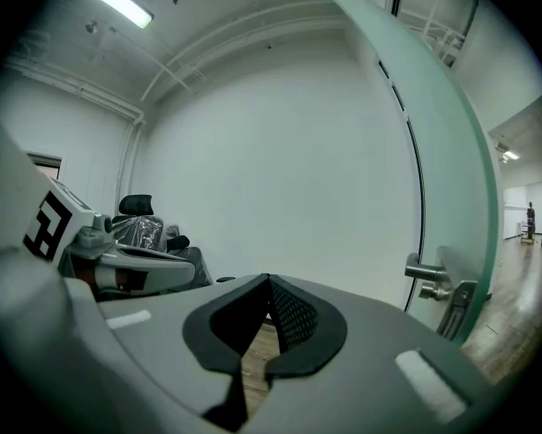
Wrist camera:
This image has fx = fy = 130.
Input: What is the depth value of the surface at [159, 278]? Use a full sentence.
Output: The surface at [159, 278] has a depth from the camera of 10.7 cm.
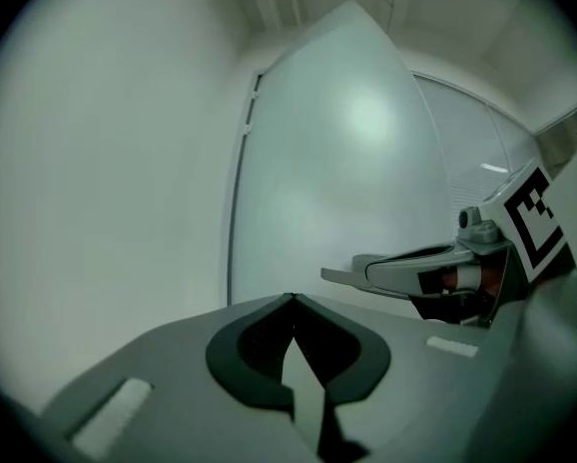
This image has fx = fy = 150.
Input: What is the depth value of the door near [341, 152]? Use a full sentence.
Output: The door near [341, 152] has a depth from the camera of 72.6 cm.
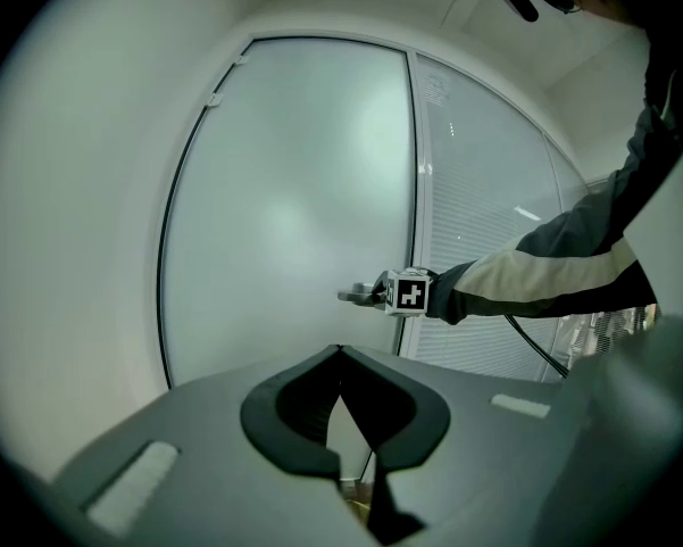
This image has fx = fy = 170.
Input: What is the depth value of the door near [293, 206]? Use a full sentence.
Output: The door near [293, 206] has a depth from the camera of 48.7 cm.
